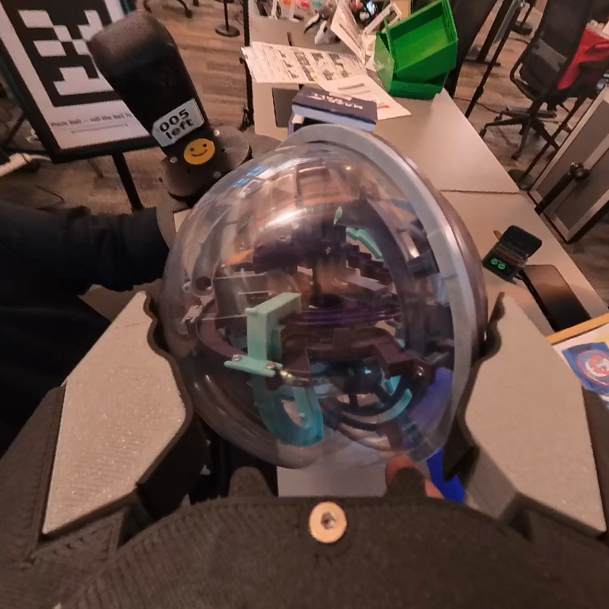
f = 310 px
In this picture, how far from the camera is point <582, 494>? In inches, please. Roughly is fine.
about 2 in
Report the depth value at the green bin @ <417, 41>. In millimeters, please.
about 1182 mm
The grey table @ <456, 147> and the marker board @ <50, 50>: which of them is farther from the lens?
the grey table
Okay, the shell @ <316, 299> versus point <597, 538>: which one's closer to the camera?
point <597, 538>
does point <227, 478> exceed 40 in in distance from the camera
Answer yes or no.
no
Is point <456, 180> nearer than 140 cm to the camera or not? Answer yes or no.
yes
